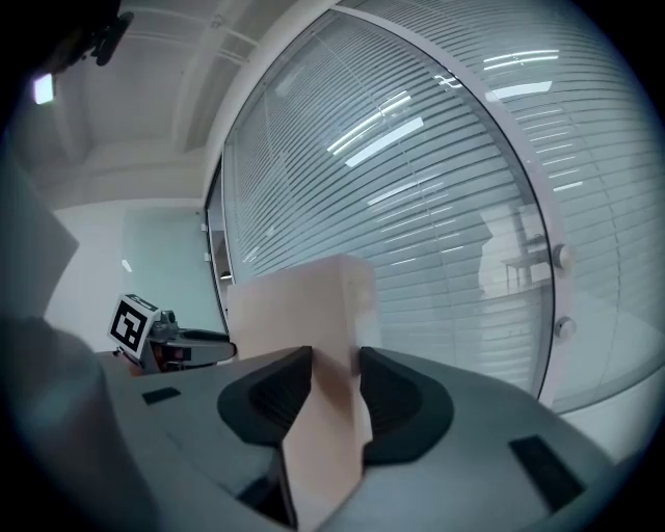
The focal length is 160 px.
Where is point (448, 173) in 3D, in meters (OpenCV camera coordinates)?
(0.184, -0.150, 0.198)

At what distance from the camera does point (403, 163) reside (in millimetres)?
241

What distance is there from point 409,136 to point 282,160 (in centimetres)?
40.1

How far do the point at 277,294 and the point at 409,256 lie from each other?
22.6 centimetres

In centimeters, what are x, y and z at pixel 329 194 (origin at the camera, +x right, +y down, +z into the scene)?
(-0.9, -16.8, 35.2)

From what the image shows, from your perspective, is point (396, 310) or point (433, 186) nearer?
point (433, 186)

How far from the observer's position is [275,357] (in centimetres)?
8.1

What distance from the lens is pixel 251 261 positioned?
64.0 centimetres

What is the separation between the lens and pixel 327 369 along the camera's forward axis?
0.10 metres

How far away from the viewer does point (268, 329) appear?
0.14 meters

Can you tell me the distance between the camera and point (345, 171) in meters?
0.32

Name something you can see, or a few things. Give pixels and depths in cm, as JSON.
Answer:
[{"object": "box", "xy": [311, 321], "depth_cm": 11.1}]

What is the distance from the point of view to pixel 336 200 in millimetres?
343

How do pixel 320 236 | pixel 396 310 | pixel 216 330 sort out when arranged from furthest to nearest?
pixel 216 330
pixel 320 236
pixel 396 310

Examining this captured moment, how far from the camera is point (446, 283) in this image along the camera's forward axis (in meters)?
0.22

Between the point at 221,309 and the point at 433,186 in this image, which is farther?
the point at 221,309

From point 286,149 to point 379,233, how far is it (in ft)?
1.40

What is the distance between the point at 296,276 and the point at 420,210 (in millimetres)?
234
